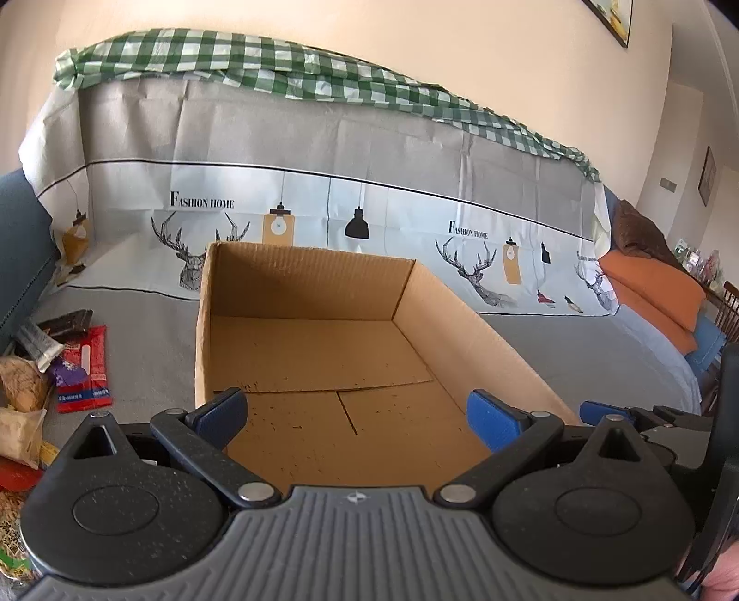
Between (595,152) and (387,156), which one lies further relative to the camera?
(595,152)

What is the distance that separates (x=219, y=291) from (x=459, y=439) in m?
0.329

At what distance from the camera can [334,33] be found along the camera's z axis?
24.96 inches

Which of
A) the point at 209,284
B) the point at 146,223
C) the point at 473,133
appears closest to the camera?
the point at 209,284

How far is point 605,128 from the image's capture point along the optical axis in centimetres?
111.8

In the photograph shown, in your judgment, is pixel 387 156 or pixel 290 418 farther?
pixel 387 156

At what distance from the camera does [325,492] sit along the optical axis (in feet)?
0.198

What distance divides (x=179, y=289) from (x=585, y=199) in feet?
4.335

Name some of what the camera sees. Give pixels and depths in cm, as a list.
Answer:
- snack packets (69, 365): 25.1 cm
- cardboard box (324, 351): 42.2 cm

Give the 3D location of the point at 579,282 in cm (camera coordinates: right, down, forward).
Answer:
(76.6, -9.6, 101.0)

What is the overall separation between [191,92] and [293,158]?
0.251 meters

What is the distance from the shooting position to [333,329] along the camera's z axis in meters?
0.465

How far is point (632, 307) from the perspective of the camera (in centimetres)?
94.0

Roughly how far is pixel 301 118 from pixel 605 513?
2.333ft

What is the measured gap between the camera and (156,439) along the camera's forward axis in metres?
0.076

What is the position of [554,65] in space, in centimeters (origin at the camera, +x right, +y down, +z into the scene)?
(72.5, -90.4, 87.3)

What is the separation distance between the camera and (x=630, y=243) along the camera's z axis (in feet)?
3.439

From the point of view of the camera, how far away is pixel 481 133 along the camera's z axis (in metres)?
0.776
